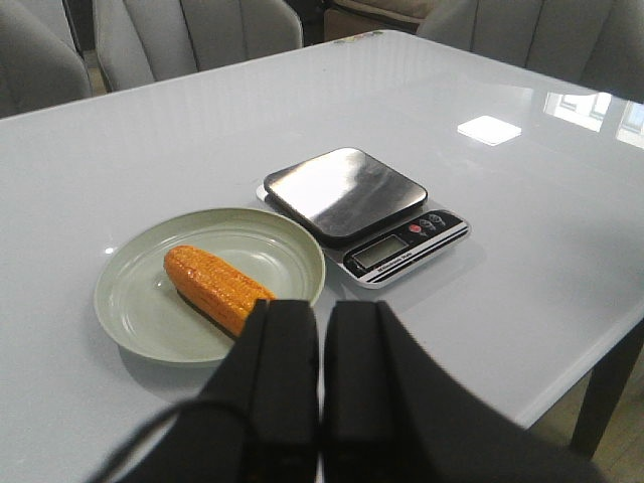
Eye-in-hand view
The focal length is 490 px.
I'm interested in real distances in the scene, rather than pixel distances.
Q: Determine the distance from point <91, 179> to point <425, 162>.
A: 17.0 inches.
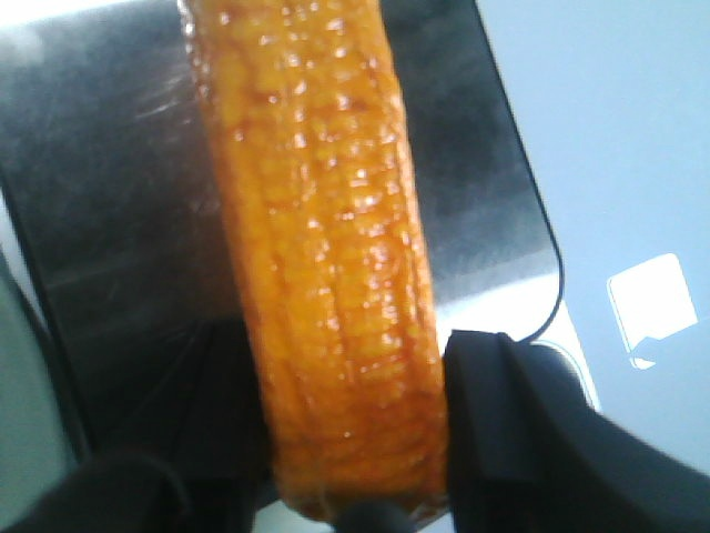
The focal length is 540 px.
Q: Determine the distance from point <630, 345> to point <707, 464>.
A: 2.5 inches.
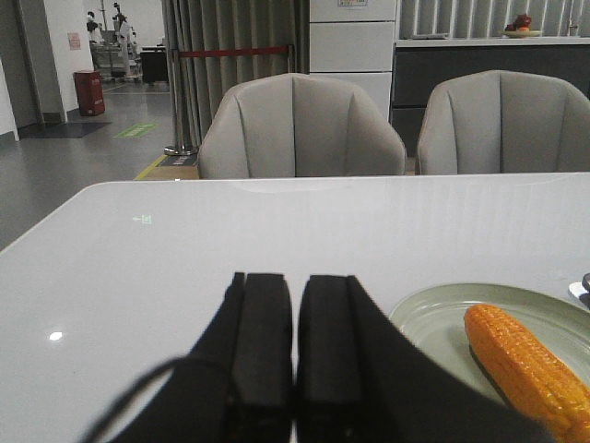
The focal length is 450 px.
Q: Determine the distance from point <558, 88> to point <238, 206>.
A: 35.2 inches.
